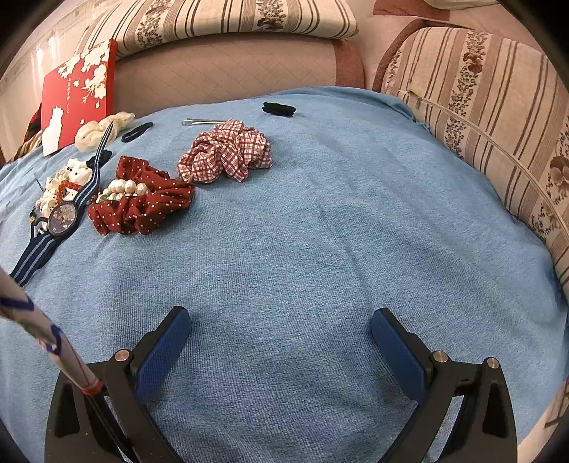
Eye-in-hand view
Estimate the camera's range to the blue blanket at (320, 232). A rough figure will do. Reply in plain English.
About 6 inches from the camera.
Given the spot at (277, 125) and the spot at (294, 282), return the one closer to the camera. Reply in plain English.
The spot at (294, 282) is the nearer one.
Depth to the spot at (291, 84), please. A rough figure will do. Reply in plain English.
16 inches or so.
